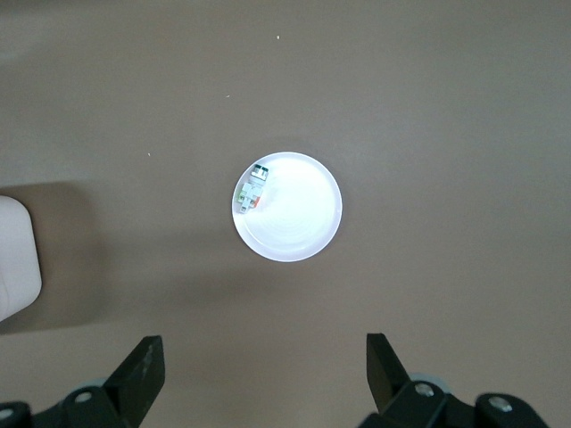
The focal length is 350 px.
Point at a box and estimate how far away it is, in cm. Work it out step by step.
Position in the image: (17, 258)
Edges: (21, 203), (21, 309)
Span in pixels = 309 - 203 = 106 px
Actual span ~ 17.6 cm
Distance from the camera = focal length * actual span / span in pixels = 350 * 17.6 / 106 = 58.1 cm
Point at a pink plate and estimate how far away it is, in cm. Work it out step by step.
Position in the image: (299, 223)
Edges: (232, 207), (342, 207)
Span in pixels = 342 - 232 = 110 px
Actual span ~ 18.5 cm
Distance from the camera = focal length * actual span / span in pixels = 350 * 18.5 / 110 = 58.9 cm
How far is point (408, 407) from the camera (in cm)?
9.6
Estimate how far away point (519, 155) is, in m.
0.589
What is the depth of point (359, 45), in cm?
57.6
